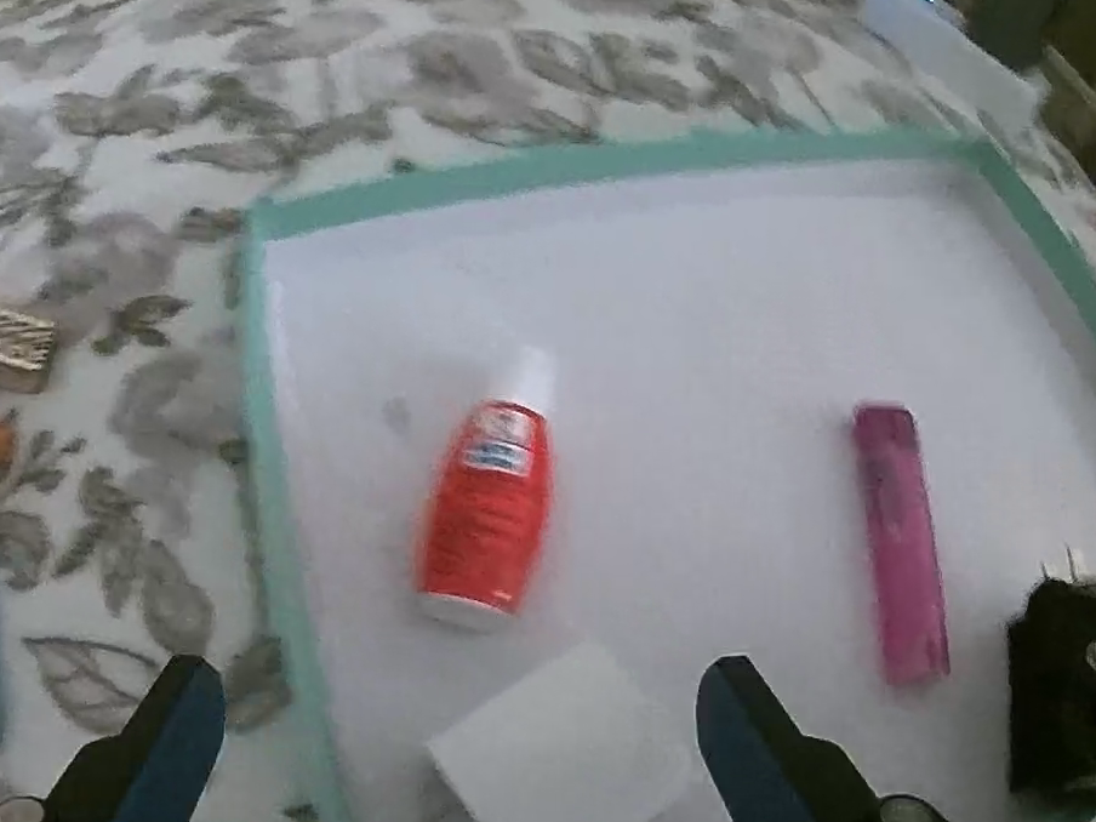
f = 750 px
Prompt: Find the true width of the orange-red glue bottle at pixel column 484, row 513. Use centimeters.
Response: 3 centimeters.

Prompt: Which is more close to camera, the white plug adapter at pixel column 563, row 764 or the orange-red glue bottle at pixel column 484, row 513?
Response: The white plug adapter.

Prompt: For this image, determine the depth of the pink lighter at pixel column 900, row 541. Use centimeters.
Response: 18 centimeters.

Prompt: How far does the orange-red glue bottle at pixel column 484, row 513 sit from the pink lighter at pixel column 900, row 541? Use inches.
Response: 4 inches.

